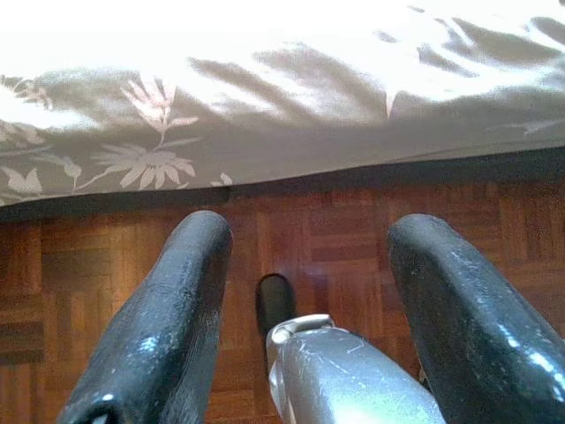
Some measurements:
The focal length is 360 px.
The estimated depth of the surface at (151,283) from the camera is 0.065 meters.
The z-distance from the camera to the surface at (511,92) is 0.283 meters.
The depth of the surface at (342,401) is 0.175 meters.
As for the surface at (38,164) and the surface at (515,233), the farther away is the surface at (515,233).
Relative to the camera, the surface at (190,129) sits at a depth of 0.292 meters.
